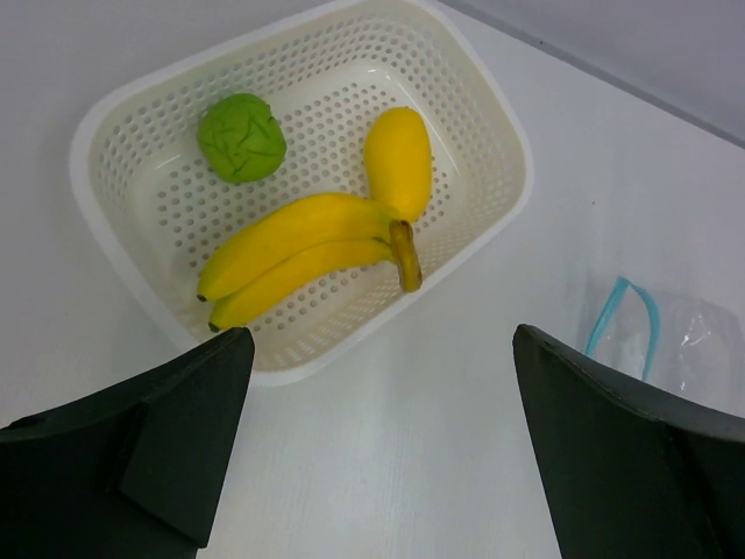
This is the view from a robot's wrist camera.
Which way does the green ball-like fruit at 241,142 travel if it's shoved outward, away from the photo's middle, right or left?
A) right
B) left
B
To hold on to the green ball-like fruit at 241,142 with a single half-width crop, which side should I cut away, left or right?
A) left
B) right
B
